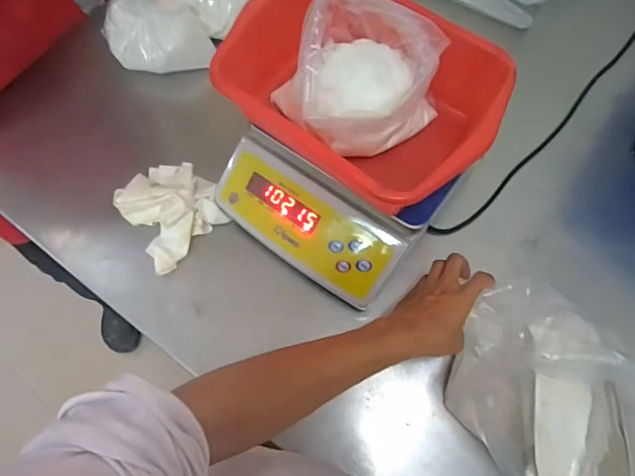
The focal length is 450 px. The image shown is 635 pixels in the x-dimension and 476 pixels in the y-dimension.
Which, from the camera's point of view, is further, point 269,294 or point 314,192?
point 269,294

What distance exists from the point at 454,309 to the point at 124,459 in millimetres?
356

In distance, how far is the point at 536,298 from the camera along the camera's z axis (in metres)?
0.51

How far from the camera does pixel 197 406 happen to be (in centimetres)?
34.9

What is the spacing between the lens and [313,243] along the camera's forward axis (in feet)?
1.83

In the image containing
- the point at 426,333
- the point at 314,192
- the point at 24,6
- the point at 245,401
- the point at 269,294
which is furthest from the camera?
the point at 24,6

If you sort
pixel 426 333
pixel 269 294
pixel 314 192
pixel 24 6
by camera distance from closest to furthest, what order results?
pixel 426 333, pixel 314 192, pixel 269 294, pixel 24 6

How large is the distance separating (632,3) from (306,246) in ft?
2.35

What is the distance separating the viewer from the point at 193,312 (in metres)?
0.58

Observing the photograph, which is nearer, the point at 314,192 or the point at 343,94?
the point at 343,94

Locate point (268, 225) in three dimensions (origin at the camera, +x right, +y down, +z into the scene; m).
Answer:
(-0.063, -0.017, 0.578)

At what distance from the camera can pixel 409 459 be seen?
52.3 centimetres

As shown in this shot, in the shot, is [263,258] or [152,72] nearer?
[263,258]

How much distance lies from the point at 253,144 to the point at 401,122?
0.610 ft

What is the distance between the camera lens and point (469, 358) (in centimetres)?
53.5

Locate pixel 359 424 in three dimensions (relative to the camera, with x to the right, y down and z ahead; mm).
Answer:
(50, 223, 548)

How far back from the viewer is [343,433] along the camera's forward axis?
548mm

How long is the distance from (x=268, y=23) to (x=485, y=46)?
0.808 feet

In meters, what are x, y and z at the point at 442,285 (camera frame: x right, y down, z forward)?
(0.141, 0.053, 0.513)

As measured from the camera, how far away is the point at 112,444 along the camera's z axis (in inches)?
9.72

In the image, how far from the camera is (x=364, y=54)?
1.648ft

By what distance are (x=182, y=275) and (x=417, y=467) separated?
0.37 metres

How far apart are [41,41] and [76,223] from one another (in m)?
0.34
